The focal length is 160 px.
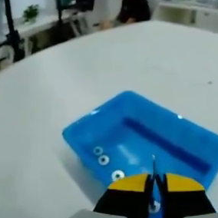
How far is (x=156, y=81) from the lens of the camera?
0.356 m

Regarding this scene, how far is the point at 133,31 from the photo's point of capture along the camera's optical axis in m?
0.763

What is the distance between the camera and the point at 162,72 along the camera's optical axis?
1.260 ft

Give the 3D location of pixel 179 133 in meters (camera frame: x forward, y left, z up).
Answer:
(0.194, -0.089, -0.033)

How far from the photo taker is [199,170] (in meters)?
0.176

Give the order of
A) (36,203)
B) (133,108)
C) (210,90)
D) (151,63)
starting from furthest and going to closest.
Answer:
(151,63) > (210,90) > (133,108) > (36,203)

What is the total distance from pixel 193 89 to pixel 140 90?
0.116 metres

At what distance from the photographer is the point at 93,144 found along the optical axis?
0.787 feet

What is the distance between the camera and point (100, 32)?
79.8cm

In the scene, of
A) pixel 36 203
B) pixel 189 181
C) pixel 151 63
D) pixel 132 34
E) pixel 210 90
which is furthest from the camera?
pixel 132 34

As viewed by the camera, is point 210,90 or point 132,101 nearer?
point 132,101

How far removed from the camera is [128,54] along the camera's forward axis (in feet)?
1.670

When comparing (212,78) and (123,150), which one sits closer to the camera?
(123,150)

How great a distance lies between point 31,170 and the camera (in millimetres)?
223

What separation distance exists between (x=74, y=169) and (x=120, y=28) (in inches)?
32.22

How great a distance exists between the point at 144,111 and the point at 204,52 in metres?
0.407

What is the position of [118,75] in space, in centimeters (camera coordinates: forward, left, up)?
(40.0, -2.3, 8.3)

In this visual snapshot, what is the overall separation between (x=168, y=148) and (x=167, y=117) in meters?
0.048

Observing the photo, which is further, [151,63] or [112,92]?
[151,63]

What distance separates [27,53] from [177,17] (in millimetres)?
2915

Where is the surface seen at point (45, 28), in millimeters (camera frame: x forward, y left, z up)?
(1729, 854, 927)

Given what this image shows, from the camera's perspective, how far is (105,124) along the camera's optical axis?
9.64 inches

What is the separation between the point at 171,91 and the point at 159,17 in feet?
10.190
